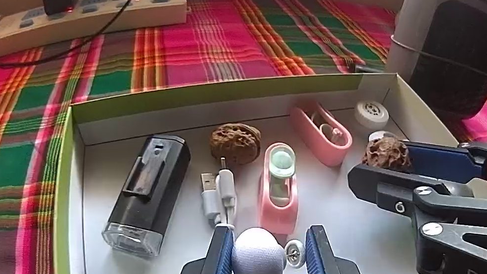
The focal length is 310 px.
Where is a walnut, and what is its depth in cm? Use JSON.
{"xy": [237, 143], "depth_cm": 16.7}
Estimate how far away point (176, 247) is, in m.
0.144
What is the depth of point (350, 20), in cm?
40.5
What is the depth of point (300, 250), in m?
0.131
